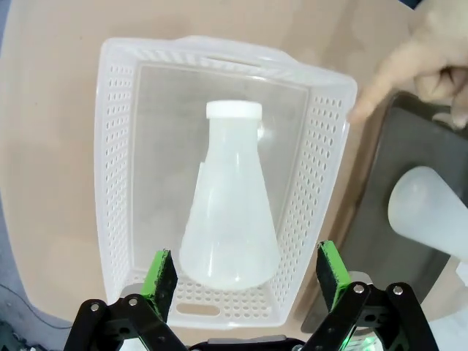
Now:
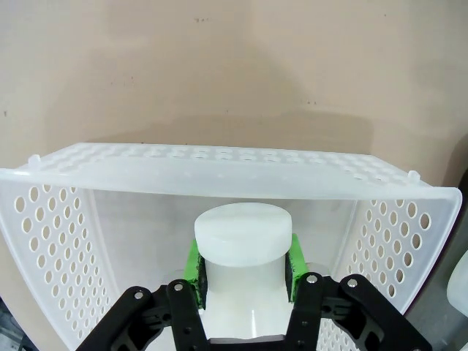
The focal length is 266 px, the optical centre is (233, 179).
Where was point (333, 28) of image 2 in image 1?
[290, 15]
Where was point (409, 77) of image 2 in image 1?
[335, 44]
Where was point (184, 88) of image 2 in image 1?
[209, 36]
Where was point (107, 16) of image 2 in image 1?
out of view
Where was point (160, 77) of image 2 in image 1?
[197, 28]
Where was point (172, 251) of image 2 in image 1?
[183, 140]
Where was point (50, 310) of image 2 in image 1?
[100, 150]
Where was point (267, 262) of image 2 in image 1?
[250, 118]
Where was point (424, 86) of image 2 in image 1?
[345, 50]
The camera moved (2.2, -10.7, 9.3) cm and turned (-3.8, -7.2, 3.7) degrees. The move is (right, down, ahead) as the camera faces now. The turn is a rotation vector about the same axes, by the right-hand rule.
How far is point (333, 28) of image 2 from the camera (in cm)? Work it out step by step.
Same point in image 1: (290, 15)
Lens distortion: too large to triangulate
Depth by eye ≈ 12.1 cm
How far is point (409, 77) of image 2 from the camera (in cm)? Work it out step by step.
Same point in image 1: (335, 44)
Lens distortion: too large to triangulate
Depth by eye ≈ 13.0 cm
